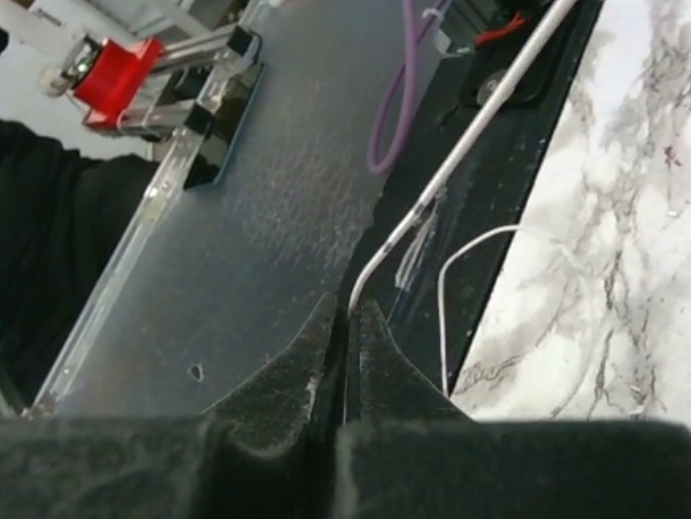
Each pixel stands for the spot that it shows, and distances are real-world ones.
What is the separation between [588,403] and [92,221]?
890 mm

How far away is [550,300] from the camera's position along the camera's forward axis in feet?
1.043

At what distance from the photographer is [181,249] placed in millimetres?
667

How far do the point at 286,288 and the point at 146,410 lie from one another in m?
0.187

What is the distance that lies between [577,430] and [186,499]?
23 mm

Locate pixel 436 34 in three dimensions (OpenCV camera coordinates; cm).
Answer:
(7.4, -18.3, 49.5)

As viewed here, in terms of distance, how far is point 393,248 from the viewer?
1.371 feet

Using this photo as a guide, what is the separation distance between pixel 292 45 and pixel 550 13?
370mm

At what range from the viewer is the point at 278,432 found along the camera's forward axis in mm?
76

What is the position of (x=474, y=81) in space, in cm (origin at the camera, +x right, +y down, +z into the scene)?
(9.1, -12.5, 42.8)

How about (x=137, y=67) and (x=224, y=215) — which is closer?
(x=224, y=215)

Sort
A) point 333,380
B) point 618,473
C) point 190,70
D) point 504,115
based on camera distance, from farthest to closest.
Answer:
1. point 190,70
2. point 504,115
3. point 333,380
4. point 618,473

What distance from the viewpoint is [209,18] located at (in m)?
2.491

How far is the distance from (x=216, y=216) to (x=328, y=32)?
0.225m

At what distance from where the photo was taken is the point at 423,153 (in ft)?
1.443

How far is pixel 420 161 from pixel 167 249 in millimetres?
362

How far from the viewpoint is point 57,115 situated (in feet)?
5.091

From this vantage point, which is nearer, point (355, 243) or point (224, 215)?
point (355, 243)

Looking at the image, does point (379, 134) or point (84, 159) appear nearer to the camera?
point (379, 134)

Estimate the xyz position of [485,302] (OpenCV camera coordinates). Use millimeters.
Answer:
(79, 24, 348)

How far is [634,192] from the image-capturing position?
307mm

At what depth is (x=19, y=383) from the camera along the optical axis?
2.864 feet

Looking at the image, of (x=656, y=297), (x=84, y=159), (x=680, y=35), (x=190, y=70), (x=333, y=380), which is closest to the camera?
(x=333, y=380)
